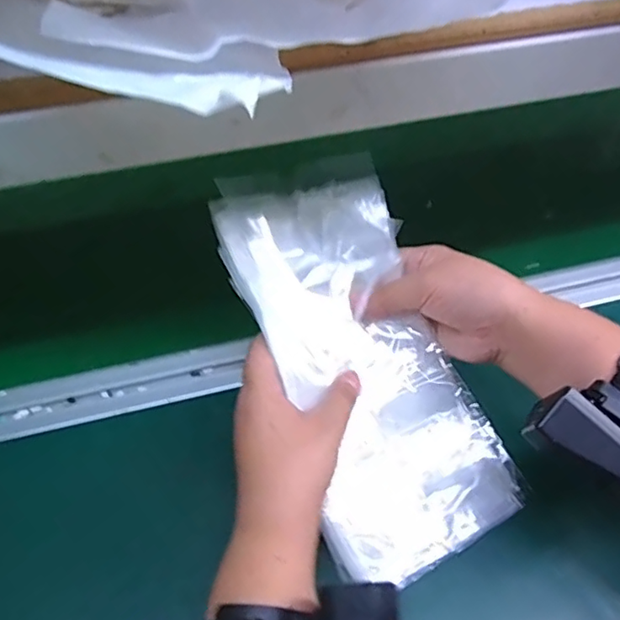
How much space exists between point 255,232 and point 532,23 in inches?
8.09

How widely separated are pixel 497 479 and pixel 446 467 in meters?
0.035

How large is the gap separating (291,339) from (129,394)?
0.475 ft

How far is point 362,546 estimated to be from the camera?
34.2 centimetres

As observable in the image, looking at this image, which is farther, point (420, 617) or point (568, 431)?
point (420, 617)

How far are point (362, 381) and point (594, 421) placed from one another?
143 mm

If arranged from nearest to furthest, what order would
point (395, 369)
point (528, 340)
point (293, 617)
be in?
point (293, 617), point (528, 340), point (395, 369)

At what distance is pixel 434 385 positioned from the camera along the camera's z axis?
390 millimetres

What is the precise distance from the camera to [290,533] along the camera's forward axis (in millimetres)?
300

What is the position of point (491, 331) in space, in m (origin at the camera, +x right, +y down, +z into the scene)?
(0.114, 0.013, 0.362)

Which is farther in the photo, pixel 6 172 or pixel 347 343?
pixel 347 343

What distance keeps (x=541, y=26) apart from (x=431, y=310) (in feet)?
0.580

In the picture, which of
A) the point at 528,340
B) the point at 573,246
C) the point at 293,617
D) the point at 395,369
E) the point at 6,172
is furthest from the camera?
the point at 573,246

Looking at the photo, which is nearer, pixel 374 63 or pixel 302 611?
pixel 302 611

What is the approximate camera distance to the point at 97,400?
43.8cm

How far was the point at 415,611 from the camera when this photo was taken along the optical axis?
1.098 ft

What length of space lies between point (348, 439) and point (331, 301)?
0.096 m

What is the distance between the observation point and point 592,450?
0.979 feet

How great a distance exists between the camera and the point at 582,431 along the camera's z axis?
0.987ft

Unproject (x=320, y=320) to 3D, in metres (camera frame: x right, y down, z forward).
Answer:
(0.007, 0.007, 0.396)

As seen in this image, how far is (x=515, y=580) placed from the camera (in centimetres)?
35.0

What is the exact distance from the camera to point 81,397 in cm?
44.2

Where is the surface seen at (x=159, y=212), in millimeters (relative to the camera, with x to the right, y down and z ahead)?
(-139, -90, 533)
